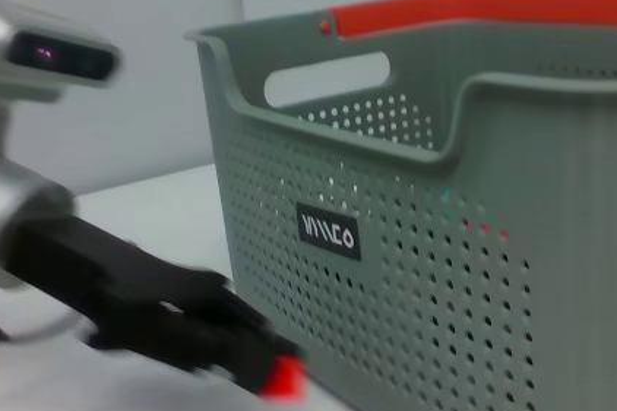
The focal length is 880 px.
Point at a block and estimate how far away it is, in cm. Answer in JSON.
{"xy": [282, 376], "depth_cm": 41.1}
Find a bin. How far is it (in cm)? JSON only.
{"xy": [563, 227], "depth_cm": 32.9}
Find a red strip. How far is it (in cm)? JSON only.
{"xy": [563, 10], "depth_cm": 61.7}
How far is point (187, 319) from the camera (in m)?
0.421
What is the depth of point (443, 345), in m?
0.400
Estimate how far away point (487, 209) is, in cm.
35.8
